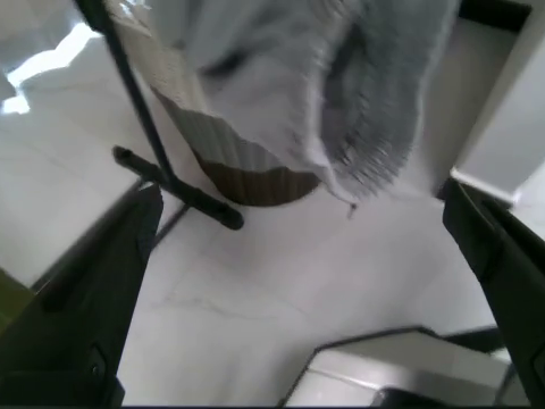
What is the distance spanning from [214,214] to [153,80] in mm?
341

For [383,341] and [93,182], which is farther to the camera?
[93,182]

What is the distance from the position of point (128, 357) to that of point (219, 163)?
0.423 meters

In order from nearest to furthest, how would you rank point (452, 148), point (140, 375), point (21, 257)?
point (140, 375)
point (21, 257)
point (452, 148)

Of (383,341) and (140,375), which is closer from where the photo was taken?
(383,341)

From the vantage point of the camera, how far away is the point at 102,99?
3.623ft

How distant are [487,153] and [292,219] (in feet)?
1.429

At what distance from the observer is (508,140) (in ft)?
2.299

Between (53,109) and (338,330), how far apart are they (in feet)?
3.292

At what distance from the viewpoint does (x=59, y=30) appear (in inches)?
46.25

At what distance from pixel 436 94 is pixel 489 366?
0.829 metres

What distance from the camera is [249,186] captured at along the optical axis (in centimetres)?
79.9

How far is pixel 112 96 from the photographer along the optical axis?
3.652 feet

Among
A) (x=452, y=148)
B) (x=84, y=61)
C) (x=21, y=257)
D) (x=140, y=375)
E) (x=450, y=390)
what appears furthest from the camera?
(x=84, y=61)

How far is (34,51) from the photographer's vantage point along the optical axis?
3.739 feet

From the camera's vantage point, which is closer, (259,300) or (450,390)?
(450,390)

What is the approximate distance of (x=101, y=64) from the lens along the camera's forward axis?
1190 mm

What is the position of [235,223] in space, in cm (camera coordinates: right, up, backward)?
(-8.4, -4.4, -85.4)

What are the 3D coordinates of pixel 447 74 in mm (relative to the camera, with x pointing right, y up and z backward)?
(541, 400, -1129)

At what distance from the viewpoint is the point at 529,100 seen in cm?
62.5

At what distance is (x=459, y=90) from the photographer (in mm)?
1093

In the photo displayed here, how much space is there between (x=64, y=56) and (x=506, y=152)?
1.297m

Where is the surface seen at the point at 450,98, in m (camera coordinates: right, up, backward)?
(0.522, 0.311, -1.076)
